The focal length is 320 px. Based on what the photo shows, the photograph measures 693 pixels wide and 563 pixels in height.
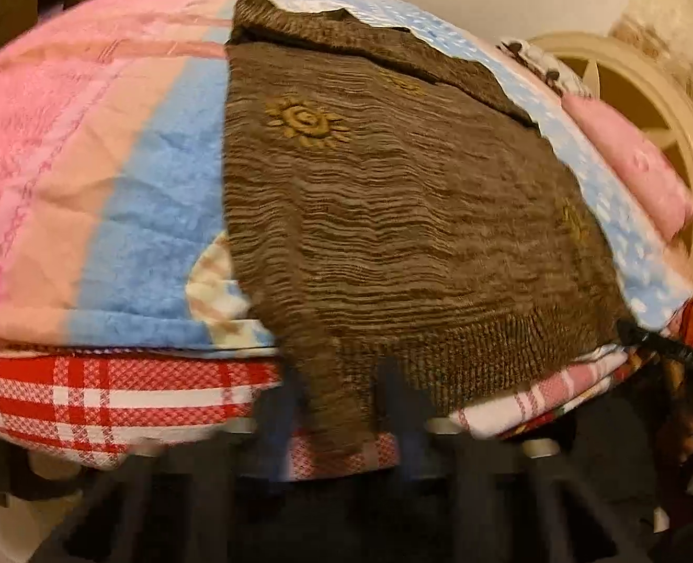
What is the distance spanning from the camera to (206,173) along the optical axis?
0.136 m

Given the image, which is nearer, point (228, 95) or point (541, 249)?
point (228, 95)

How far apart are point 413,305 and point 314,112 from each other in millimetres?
135

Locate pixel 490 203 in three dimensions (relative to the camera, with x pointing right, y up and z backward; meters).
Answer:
(0.101, 0.054, -0.206)

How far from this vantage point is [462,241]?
0.575ft

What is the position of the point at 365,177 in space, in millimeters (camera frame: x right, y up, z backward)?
(11, 57, -169)

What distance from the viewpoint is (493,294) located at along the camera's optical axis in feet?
0.547

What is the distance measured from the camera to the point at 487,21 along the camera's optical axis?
170.3cm

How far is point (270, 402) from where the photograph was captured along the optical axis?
0.308 feet

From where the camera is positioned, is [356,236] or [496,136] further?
[496,136]

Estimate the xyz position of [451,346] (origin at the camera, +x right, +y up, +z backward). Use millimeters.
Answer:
(50, -31, -145)

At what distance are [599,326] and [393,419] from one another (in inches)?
8.81

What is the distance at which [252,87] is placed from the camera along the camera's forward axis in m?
0.180

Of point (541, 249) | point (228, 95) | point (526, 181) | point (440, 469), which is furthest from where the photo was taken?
point (526, 181)

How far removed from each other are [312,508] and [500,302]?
0.141 meters

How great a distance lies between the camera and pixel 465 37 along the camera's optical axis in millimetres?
872

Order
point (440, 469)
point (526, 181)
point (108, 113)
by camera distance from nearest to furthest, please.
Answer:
point (440, 469) → point (108, 113) → point (526, 181)

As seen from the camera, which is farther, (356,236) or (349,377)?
(356,236)

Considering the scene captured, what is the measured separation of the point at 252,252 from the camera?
0.126 meters

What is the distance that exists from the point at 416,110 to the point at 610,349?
10.42 inches

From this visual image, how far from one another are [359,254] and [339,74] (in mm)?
183

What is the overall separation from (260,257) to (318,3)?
0.611 meters

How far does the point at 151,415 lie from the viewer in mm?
89
